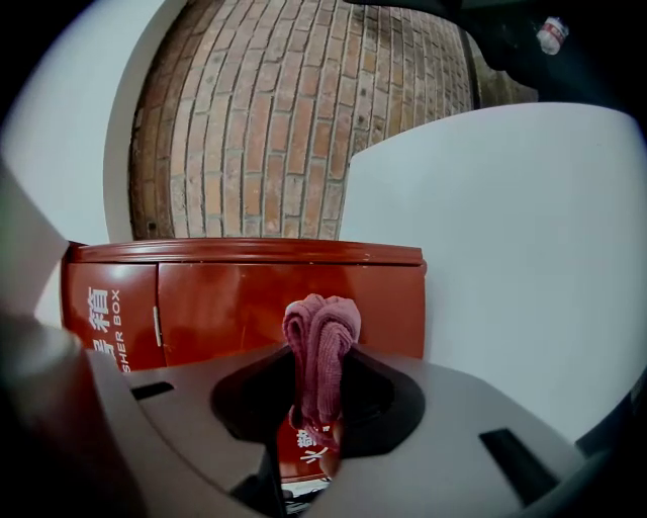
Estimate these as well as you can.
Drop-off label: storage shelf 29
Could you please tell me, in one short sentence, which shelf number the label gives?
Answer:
The label gives shelf number 29.
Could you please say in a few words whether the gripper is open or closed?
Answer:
Closed on a pink cloth
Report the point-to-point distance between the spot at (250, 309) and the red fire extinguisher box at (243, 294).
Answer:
0.5 inches.
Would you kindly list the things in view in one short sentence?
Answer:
There is a bunched pink cloth, a red box with white writing, a brick surface, white panels and a grey and black gripper.
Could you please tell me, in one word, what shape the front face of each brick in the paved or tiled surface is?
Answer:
Rectangular
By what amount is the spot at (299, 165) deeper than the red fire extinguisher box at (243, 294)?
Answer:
10.6 inches.
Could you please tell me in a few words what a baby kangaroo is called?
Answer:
A joey
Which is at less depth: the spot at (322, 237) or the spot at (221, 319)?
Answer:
The spot at (221, 319).
